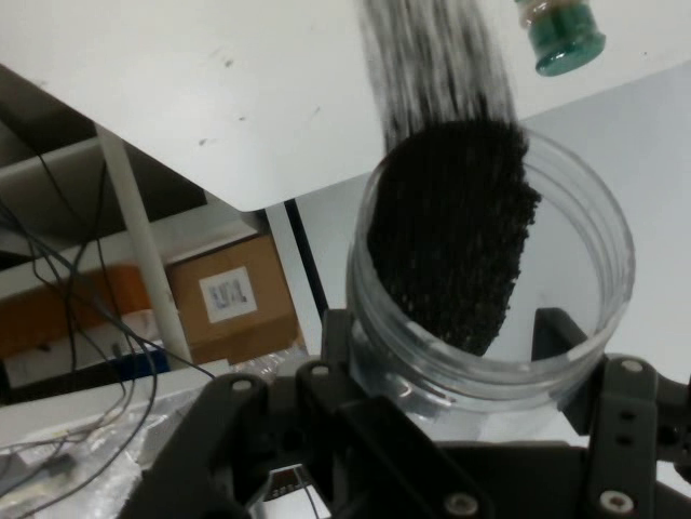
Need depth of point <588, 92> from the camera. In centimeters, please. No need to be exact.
81
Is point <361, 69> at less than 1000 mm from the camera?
Yes.
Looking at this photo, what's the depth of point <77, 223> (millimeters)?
1431
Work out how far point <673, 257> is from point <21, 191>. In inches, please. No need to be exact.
45
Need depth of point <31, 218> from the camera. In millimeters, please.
1356
